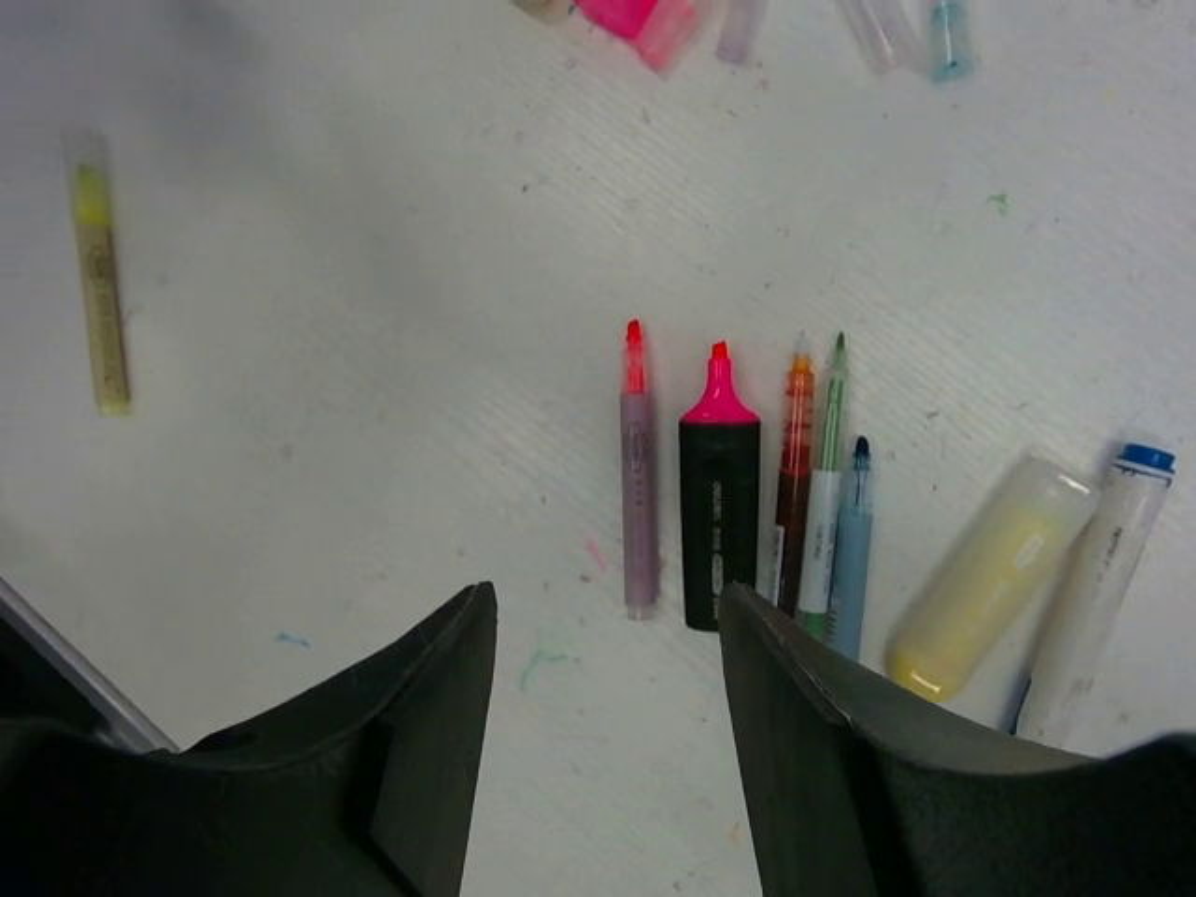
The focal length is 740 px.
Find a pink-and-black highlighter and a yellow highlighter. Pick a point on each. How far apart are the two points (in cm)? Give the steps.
Pink-and-black highlighter: at (720, 428), depth ~ 24.2 cm
Yellow highlighter: at (85, 148), depth ~ 31.0 cm
Gap in the image plane ~ 28.9 cm
Depth gap = 31.0 - 24.2 = 6.8 cm
Distance = sqrt(gap in the image plane**2 + depth gap**2) = sqrt(28.9**2 + 6.8**2) = 29.7 cm
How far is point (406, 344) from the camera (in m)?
0.283
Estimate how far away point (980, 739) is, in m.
0.071
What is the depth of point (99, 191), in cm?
31.0
